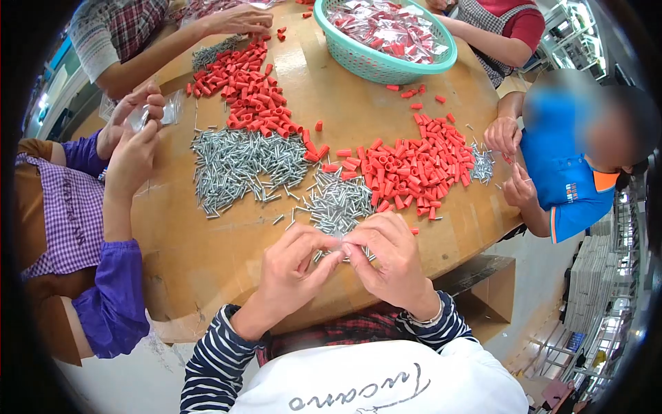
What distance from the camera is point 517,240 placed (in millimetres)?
1228

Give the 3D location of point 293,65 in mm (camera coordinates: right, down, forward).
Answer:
(-88, -261, 329)

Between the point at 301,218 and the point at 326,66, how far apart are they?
28.6cm

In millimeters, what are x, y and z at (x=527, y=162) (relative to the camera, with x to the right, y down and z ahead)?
(535, -119, 420)

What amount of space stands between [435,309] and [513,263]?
0.794 m

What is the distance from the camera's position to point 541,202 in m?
0.396

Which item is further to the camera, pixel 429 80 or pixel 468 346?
pixel 429 80

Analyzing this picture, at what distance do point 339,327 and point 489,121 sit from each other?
0.570 m

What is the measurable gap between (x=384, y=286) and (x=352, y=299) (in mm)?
109

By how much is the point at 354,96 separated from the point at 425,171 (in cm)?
18.1

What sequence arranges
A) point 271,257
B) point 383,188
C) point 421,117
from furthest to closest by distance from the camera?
point 421,117 > point 383,188 > point 271,257

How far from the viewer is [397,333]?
1.081 feet

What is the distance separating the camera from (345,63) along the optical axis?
0.318 m

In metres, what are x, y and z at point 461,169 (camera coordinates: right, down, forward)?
(0.234, -0.069, 0.362)

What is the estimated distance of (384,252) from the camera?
20.8 cm

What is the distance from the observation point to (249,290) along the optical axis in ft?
0.900

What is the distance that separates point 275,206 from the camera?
0.301 metres

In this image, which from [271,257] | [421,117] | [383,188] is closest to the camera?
[271,257]

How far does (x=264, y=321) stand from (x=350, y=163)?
0.252 meters

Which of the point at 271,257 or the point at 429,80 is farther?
the point at 429,80

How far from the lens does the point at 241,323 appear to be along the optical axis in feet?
0.707

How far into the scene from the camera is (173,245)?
260 millimetres
